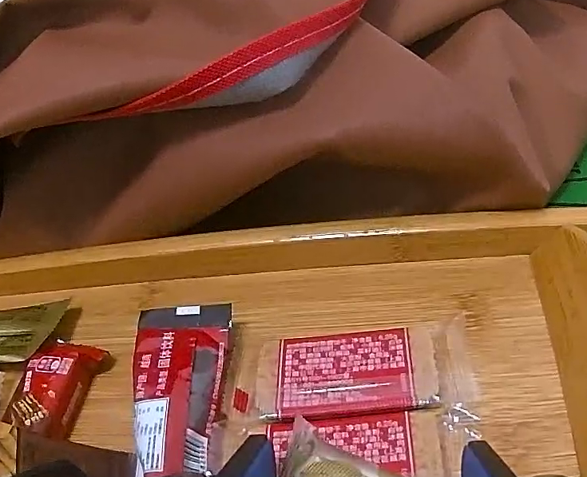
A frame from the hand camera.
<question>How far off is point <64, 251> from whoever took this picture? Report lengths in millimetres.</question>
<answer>That's 278 mm.</answer>
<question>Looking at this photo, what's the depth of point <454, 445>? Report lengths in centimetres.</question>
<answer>Close to 17.2 cm.</answer>
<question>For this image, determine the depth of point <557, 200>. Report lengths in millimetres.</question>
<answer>Its depth is about 280 mm.</answer>
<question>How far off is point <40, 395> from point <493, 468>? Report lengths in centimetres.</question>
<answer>I'd say 17.2 cm.</answer>
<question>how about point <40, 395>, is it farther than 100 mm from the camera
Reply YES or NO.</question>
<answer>YES</answer>
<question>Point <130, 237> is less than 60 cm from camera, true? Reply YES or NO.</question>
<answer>YES</answer>
